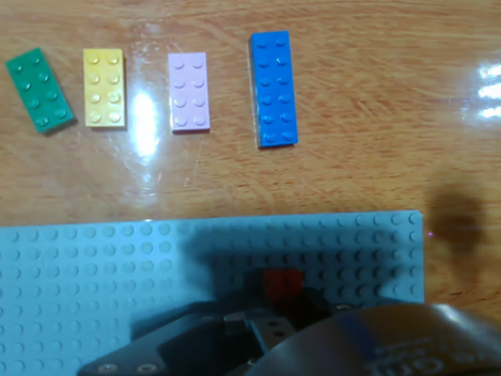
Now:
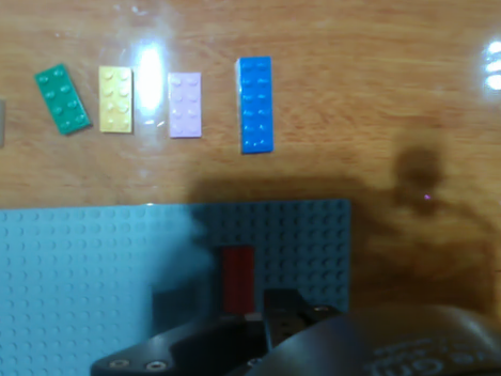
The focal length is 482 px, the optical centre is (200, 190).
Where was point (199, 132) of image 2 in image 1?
[206, 125]
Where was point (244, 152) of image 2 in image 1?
[262, 146]
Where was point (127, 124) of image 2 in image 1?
[119, 116]
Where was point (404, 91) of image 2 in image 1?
[447, 69]
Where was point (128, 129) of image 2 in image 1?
[120, 123]
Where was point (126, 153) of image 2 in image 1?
[119, 154]
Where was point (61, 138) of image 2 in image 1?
[39, 138]
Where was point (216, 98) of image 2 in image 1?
[225, 85]
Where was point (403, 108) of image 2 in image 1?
[448, 89]
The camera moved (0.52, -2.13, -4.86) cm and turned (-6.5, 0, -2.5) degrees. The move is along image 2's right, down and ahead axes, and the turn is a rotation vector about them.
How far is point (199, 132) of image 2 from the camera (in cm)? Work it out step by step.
Same point in image 1: (206, 125)
Lens distortion: small
Without the rotation = (206, 125) rotated by (6.5, 0, 2.5) degrees = (210, 69)
Parallax in y = 69 - 132 = -63 px
Pixels from centre = 69 - 190 = -121 px
Depth = (focal length · move down - pixels from centre · move ahead) / parallax = (482 · (-2.13) - (-121) · (-4.86)) / (-63) = (-1026.66 - 588.06) / (-63) = -1614.72 / (-63) = 25.6 cm
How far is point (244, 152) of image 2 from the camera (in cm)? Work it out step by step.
Same point in image 1: (262, 146)
Lens distortion: small
Without the rotation = (262, 146) rotated by (6.5, 0, 2.5) degrees = (266, 93)
Parallax in y = 93 - 152 = -59 px
Pixels from centre = 93 - 190 = -97 px
Depth = (focal length · move down - pixels from centre · move ahead) / parallax = (482 · (-2.13) - (-97) · (-4.86)) / (-59) = (-1026.66 - 471.42) / (-59) = -1498.08 / (-59) = 25.4 cm
